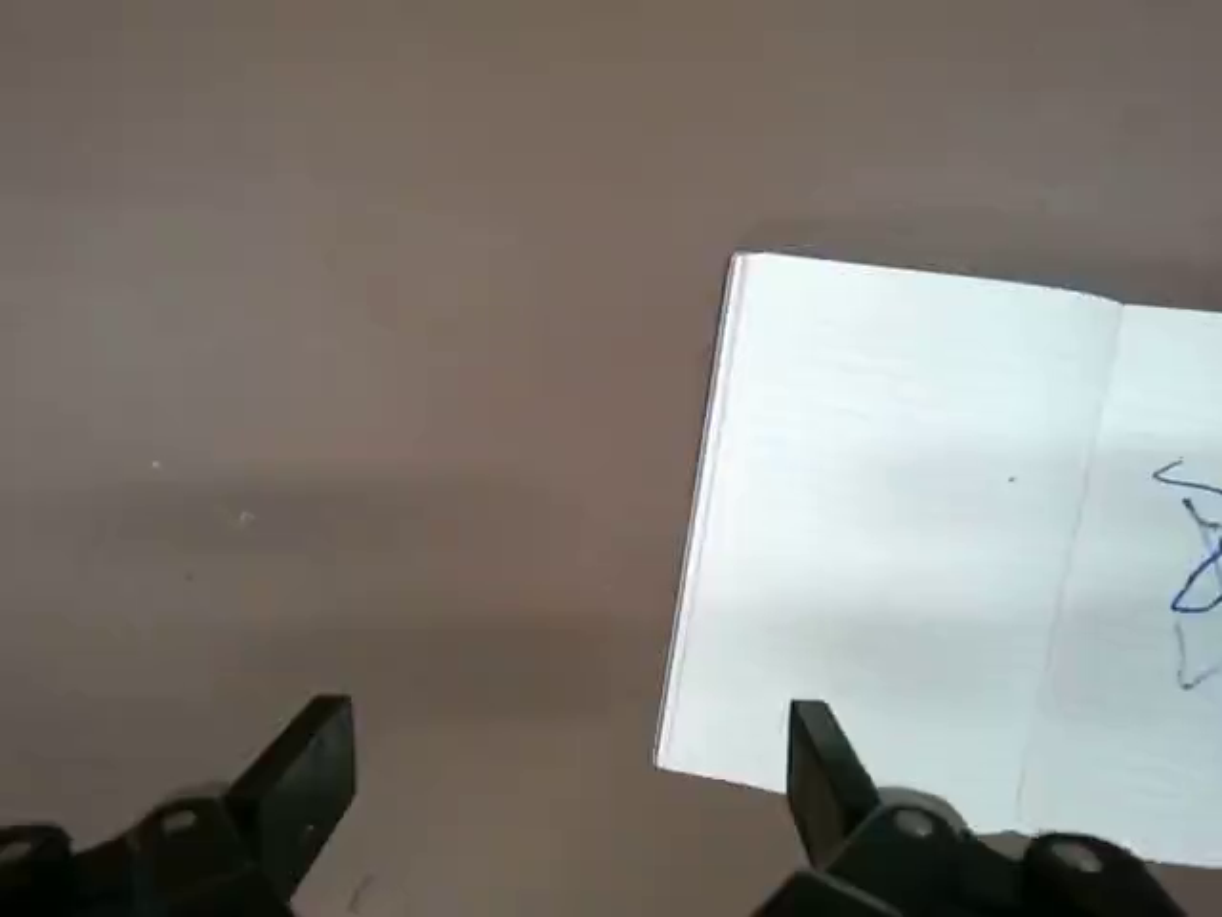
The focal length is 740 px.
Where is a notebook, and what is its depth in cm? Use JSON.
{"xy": [957, 533], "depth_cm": 28.4}
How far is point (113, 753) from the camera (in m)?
0.333
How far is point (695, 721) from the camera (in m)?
0.304
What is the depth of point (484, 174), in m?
0.291
